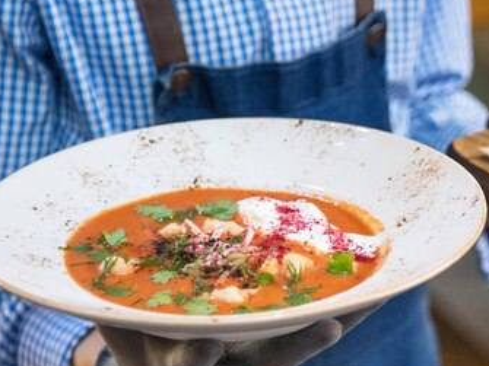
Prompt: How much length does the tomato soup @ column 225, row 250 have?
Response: 16.6 centimeters

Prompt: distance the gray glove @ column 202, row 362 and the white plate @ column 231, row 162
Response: 15.0 centimeters

